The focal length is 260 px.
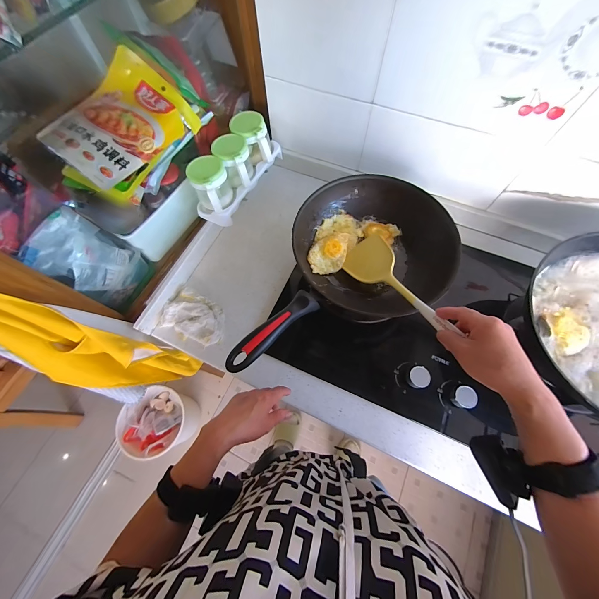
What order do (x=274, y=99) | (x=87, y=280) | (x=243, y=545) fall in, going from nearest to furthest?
(x=243, y=545), (x=87, y=280), (x=274, y=99)

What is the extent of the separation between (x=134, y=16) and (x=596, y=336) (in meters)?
1.118

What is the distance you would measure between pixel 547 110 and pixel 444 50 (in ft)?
0.654

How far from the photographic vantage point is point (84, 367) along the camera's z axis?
56.2cm

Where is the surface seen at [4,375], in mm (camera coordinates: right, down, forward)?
(-1029, 266, 916)

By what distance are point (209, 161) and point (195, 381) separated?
3.294 ft

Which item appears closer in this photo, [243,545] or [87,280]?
[243,545]

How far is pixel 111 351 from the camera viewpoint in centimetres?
53.4

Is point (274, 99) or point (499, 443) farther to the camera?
point (274, 99)

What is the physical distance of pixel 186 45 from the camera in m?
0.496

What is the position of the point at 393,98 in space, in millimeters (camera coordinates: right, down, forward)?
(187, -399, 520)

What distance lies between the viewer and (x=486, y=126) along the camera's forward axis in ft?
1.625

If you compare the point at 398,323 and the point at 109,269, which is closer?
the point at 109,269

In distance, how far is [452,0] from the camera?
0.381 metres

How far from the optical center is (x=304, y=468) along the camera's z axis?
322 mm

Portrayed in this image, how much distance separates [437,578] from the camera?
19.9cm

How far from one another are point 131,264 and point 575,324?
869 millimetres

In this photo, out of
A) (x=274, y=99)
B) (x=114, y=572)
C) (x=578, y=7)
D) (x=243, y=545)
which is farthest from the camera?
(x=274, y=99)

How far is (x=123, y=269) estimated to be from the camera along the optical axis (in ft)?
1.878

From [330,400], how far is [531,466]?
1.034 feet

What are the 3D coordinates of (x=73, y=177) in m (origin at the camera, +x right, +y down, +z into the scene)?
(-0.397, -0.214, 0.460)

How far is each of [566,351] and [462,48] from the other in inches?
20.49

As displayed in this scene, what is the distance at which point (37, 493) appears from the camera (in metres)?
1.193
